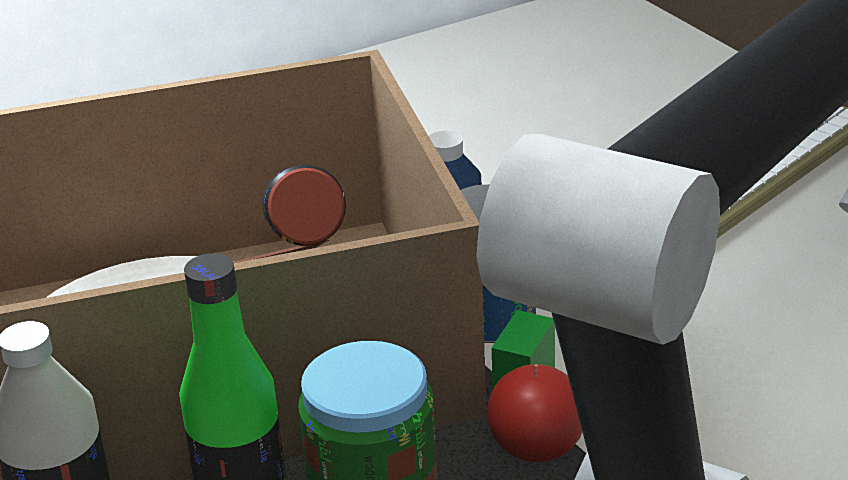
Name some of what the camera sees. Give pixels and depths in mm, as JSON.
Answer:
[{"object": "jar", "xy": [304, 205], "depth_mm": 1148}]

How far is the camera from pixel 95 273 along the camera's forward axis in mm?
1293

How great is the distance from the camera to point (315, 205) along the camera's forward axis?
1149mm

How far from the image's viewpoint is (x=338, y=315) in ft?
3.492

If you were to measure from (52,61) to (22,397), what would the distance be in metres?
0.679

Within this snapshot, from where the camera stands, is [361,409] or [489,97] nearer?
[361,409]

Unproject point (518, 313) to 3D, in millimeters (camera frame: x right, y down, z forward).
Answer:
(73, 57, 1175)

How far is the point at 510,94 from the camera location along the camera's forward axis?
1.596 meters

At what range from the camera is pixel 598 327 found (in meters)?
0.698

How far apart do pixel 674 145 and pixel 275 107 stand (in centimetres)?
63.5

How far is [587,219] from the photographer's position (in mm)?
657

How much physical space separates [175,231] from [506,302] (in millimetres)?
315

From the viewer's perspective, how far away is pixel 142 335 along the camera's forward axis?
1.030 metres

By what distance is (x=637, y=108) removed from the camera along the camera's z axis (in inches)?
61.26

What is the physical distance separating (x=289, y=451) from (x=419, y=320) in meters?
0.140

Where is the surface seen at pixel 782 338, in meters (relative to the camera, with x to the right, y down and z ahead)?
(0.286, 0.079, 1.216)

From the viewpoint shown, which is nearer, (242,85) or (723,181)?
(723,181)
